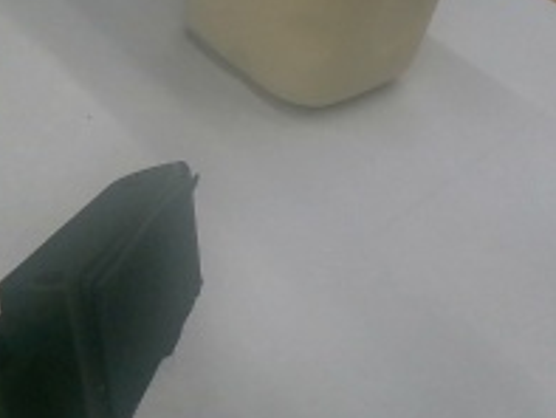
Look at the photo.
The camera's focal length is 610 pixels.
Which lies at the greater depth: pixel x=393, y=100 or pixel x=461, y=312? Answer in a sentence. Given pixel x=393, y=100 and pixel x=461, y=312, the farther one from the lens is pixel x=393, y=100.
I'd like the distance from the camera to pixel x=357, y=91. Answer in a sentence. The estimated depth of pixel x=357, y=91 from the camera is 23.8 cm.
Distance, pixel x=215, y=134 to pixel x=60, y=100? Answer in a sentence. The estimated distance from pixel x=60, y=100 to pixel x=215, y=134 is 5.1 cm.
